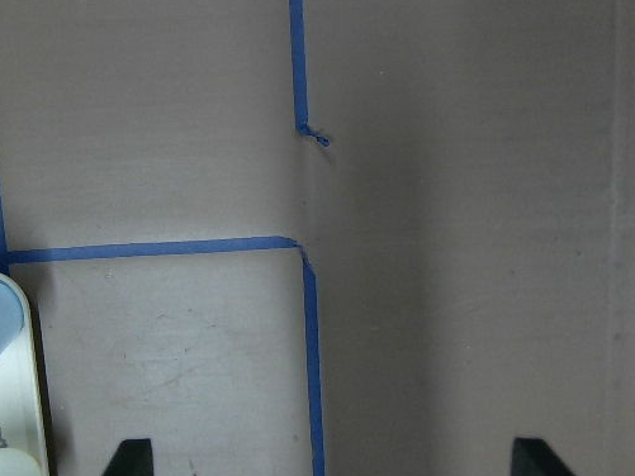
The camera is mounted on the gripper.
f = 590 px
Where along the depth axis is the spot at pixel (391, 215), counting from the camera? Tell me briefly. -> That's 46.0cm.
How far off is the spot at pixel (180, 319) from whoever took this picture? Tell me briefly. -> Close to 46.3cm.
Please give distance of the spot at pixel (246, 229) from the spot at pixel (28, 225). Tell me briefly. -> About 17.0cm, straight-line.
How far is the spot at pixel (347, 143) from me, looking through this camera? Tell me briefly. -> Around 45.1cm.
Please determine how far apart the spot at pixel (318, 310) and the spot at pixel (180, 319) are. Tell me briefly. -> 11.0cm or so.
depth of the spot at pixel (318, 310)
Tell me briefly. -> 46.7cm or so.
